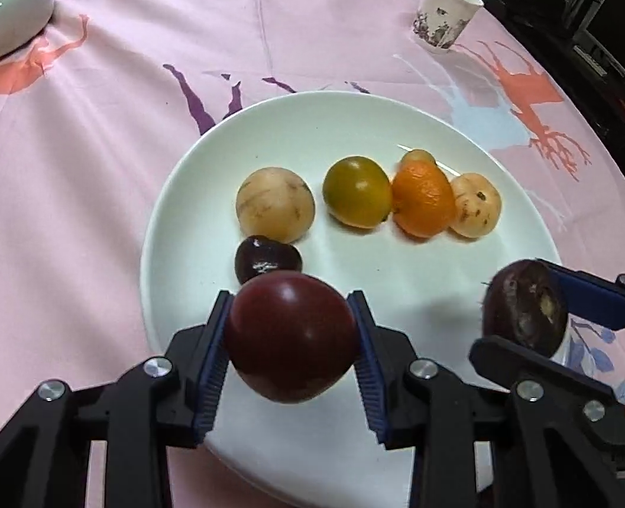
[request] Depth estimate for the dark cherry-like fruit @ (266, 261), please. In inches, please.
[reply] Maybe 6.7 inches.
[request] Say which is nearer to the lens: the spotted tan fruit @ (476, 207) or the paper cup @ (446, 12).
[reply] The spotted tan fruit sits closer.
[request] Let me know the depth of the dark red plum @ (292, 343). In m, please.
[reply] Depth: 0.094 metres.
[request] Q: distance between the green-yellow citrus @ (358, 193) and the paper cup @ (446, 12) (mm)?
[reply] ~285 millimetres
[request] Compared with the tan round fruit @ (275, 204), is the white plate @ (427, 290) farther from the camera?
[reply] Yes
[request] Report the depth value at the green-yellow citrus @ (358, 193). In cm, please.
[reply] That's 19.4 centimetres.
